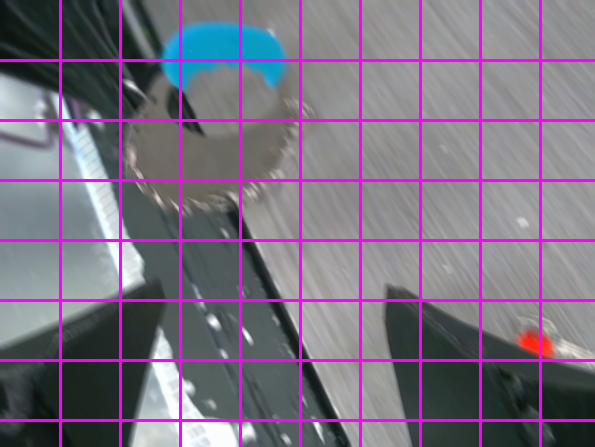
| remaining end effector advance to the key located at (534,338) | 5.4 cm |
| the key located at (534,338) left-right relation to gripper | right |
